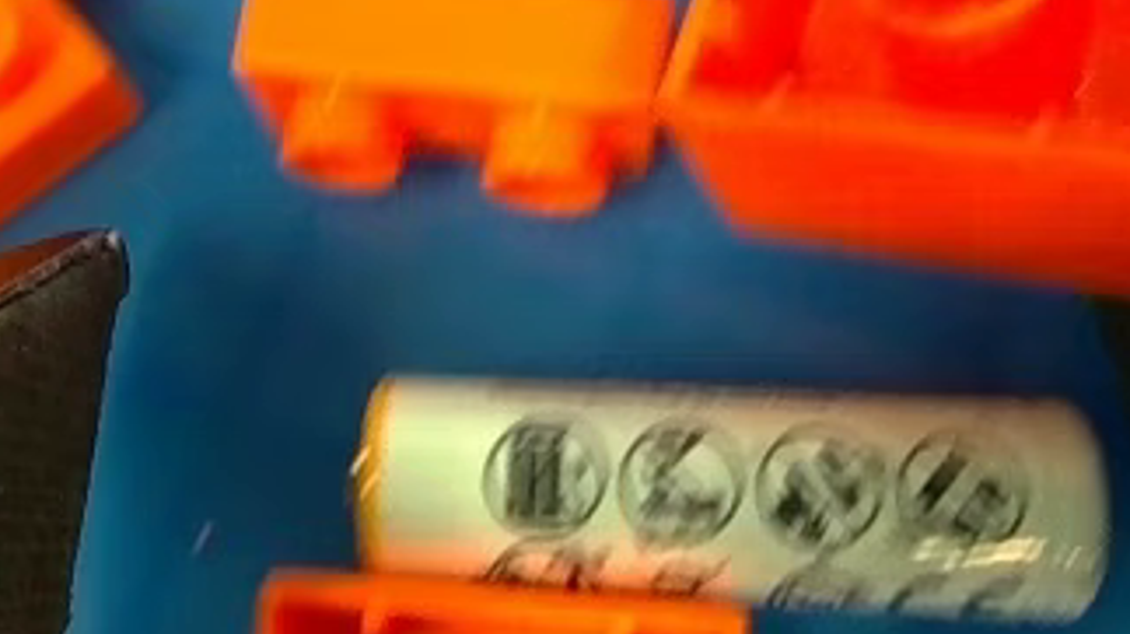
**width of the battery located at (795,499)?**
0.6 in

